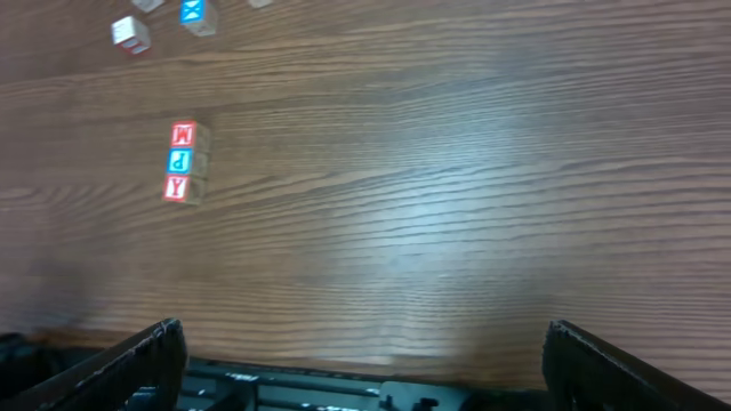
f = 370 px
From the camera's point of view, is the point at [535, 125] or the point at [112, 125] farther away?
The point at [112, 125]
Looking at this photo, what's the depth of the point at [122, 114]?
Approximately 48.7 cm
How far are the point at [535, 125] and the point at [82, 242] from each other?
Approximately 55.8 cm
Could you estimate how far the point at [82, 242] is from the camera?
Approximately 47.8 cm
